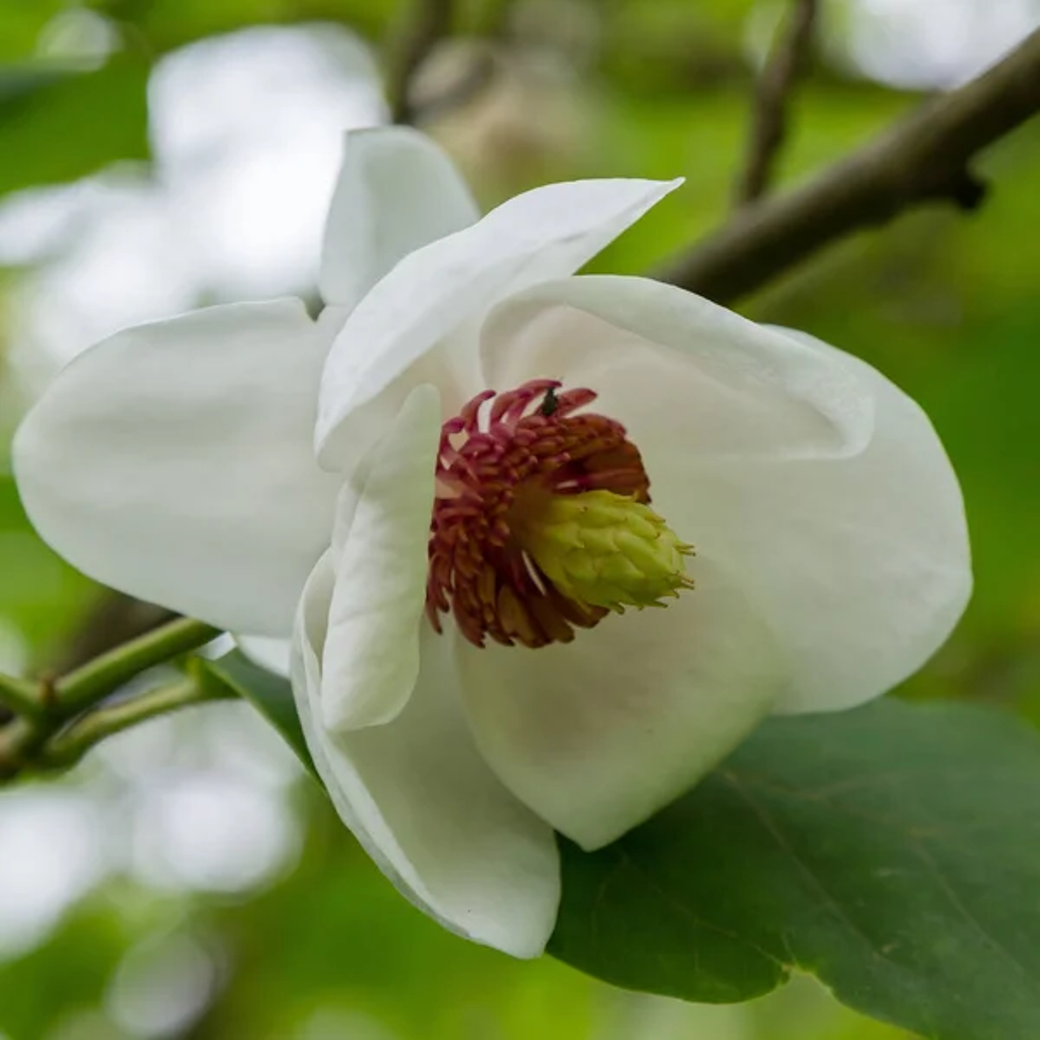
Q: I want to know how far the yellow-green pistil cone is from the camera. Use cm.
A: 20.5
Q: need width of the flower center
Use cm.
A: 2.5
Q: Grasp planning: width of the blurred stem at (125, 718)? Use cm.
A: 0.3
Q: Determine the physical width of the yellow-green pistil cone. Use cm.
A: 1.0
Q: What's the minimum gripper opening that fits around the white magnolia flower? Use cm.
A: 8.7
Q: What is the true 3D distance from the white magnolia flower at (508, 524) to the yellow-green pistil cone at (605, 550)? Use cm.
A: 1.6
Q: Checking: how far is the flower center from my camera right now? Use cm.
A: 21.5
